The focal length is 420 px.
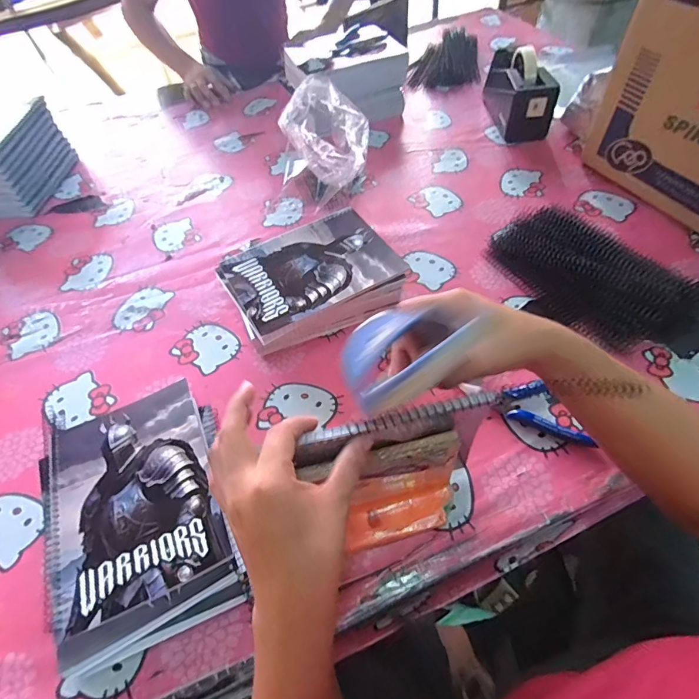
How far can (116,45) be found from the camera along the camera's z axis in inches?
55.77

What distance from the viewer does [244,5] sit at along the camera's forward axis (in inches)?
43.92

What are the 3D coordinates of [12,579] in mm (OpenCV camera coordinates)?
(-320, 219, 402)

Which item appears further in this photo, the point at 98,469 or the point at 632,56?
the point at 632,56

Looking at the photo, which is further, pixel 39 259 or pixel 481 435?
pixel 39 259

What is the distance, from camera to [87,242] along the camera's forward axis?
70.3 cm

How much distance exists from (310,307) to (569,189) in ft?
1.665

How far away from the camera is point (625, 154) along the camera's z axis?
2.170ft

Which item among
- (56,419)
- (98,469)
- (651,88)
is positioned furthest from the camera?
(651,88)

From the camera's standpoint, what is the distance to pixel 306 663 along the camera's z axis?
0.783 ft

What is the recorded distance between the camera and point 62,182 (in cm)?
81.5

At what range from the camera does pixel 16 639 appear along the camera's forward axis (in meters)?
0.373

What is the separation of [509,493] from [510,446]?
1.99 inches

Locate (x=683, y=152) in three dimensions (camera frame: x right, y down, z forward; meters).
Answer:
(0.461, -0.272, 0.582)

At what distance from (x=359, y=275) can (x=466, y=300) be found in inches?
8.21

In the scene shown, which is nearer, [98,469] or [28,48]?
[98,469]

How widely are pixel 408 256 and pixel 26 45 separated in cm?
157.2

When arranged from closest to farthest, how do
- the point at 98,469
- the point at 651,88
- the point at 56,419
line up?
the point at 98,469
the point at 56,419
the point at 651,88

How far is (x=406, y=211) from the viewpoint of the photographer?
69.6cm

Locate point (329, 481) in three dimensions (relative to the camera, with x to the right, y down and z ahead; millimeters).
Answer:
(-13, 84, 270)

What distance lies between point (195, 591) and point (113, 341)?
0.359 meters

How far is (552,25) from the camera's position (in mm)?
2020

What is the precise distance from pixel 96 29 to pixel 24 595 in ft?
5.554
